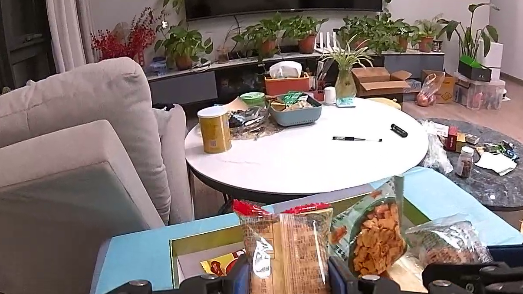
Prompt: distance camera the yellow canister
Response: Around 84.6 centimeters

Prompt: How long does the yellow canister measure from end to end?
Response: Around 13.0 centimeters

